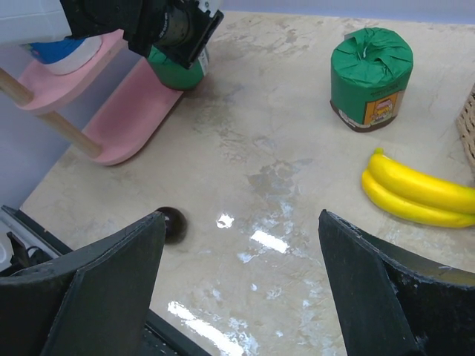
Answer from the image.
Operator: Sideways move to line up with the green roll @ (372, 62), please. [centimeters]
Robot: I'd say 18.4 cm right.
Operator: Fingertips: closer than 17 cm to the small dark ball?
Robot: no
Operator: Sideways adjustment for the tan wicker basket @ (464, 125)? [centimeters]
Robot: Roughly 32.6 cm right for the tan wicker basket.
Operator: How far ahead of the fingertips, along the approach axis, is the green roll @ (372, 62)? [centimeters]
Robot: It's 31.3 cm.
